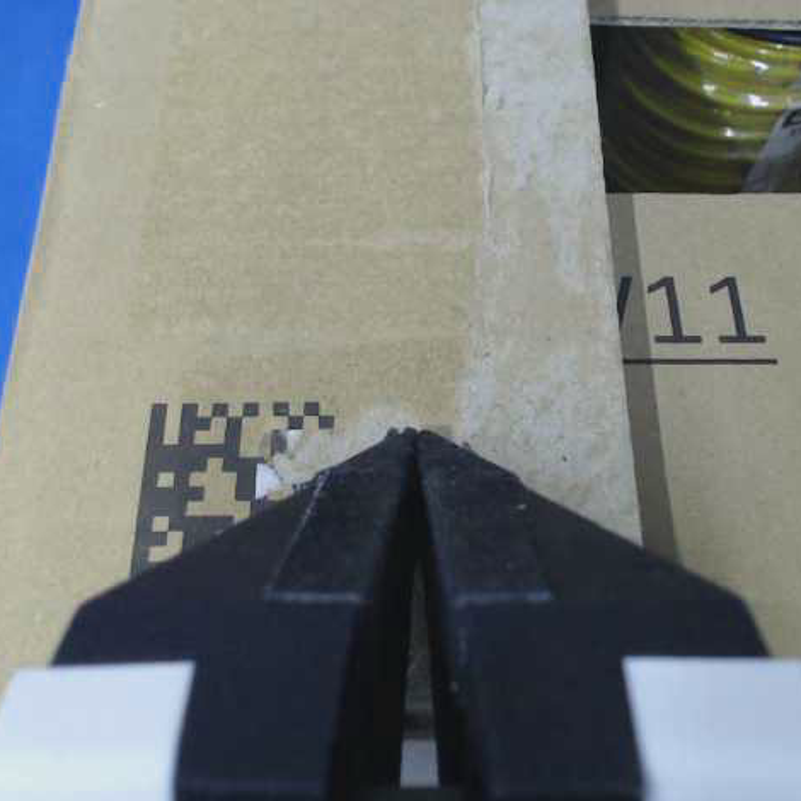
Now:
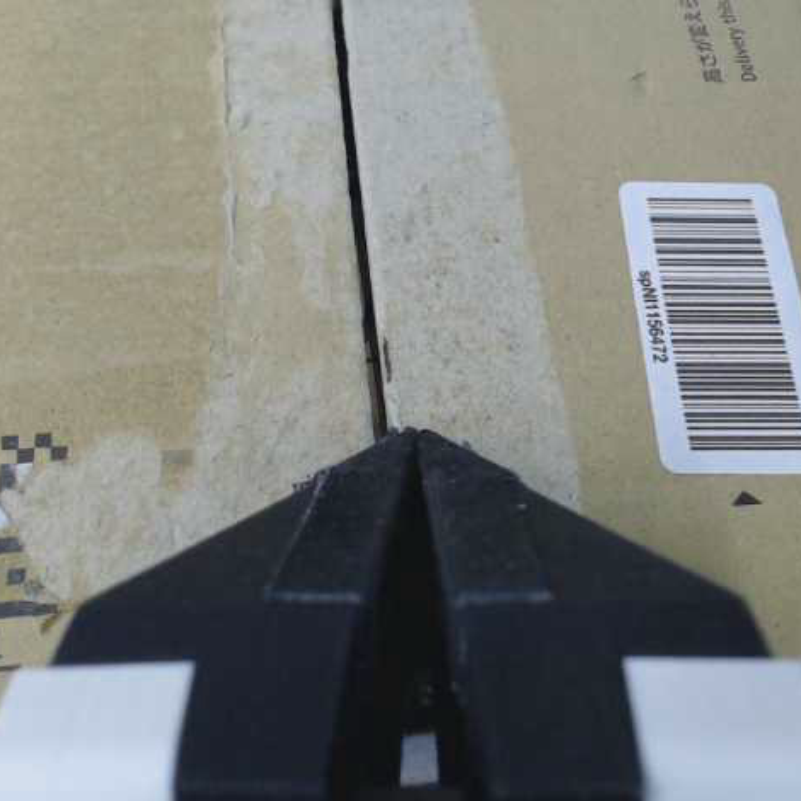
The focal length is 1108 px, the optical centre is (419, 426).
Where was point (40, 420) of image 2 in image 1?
[308, 389]
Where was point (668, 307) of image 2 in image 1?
moved
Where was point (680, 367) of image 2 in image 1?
moved
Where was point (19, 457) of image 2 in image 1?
[290, 424]
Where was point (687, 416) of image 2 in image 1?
moved
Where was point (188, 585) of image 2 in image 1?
on the gripper
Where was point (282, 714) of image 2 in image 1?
on the gripper
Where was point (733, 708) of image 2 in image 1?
on the gripper
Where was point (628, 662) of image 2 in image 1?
on the gripper
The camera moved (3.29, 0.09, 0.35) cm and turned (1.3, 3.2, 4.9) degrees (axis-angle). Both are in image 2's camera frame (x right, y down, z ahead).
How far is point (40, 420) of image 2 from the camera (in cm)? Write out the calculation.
Match in image 1: (308, 389)
Lens distortion: small
Corrected for the turn = (308, 389) rotated by (-1.3, -3.2, -4.9) degrees = (244, 426)
Shift in x = 244 - 40 = 204 px
Pixels from centre = 244 - 419 = -175 px
Depth = (focal length * move right - pixels from centre * move ahead) / shift = (1108 * 3.29 - (-175) * 0.35) / 204 = (3645.32 - (-61.25)) / 204 = 3706.57 / 204 = 18.2 cm
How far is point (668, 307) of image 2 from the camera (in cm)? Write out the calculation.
Match in image 1: it moved, so can't triangulate
Estimated depth ≈ 19.6 cm
